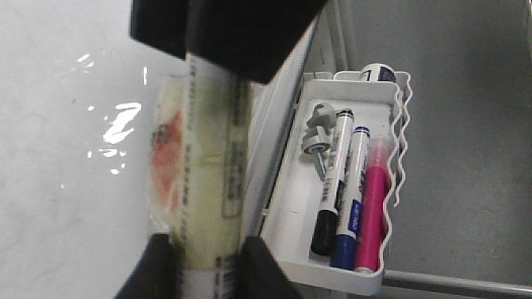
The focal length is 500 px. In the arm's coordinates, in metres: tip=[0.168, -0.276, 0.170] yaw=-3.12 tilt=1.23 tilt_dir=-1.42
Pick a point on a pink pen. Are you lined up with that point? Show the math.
Pink pen: at (377, 181)
Going straight down, the gripper lands at: (206, 273)
Gap right in the picture ≈ 0.070 m
Gap up in the picture ≈ 0.205 m
Picture right, in the arm's axes = (cos(yaw), sin(yaw)) = (cos(-3.12), sin(-3.12)) = (-1.000, -0.022)
Picture up, in the arm's axes = (-sin(yaw), cos(yaw)) = (0.022, -1.000)
Move = gap right * picture right + gap up * picture up = 0.070 * (-1.000, -0.022) + 0.205 * (0.022, -1.000) = (-0.065, -0.207) m
Goal = tip + move = (0.168, -0.276) + (-0.065, -0.207) = (0.103, -0.483) m
Length of the move = sqrt((-0.065)^2 + (-0.207)^2) = 0.217 m
Lined up (within 0.02 m)? 0.217 >= 0.02, so no
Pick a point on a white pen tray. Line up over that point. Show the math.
White pen tray: at (377, 104)
Going straight down, the gripper lands at: (206, 273)
Gap right in the picture ≈ 0.095 m
Gap up in the picture ≈ 0.308 m
Picture right, in the arm's axes = (cos(yaw), sin(yaw)) = (cos(-3.12), sin(-3.12)) = (-1.000, -0.022)
Picture up, in the arm's axes = (-sin(yaw), cos(yaw)) = (0.022, -1.000)
Move = gap right * picture right + gap up * picture up = 0.095 * (-1.000, -0.022) + 0.308 * (0.022, -1.000) = (-0.088, -0.310) m
Goal = tip + move = (0.168, -0.276) + (-0.088, -0.310) = (0.080, -0.586) m
Length of the move = sqrt((-0.088)^2 + (-0.310)^2) = 0.322 m
Lined up to begin with (within 0.02 m)? 0.322 >= 0.02, so no
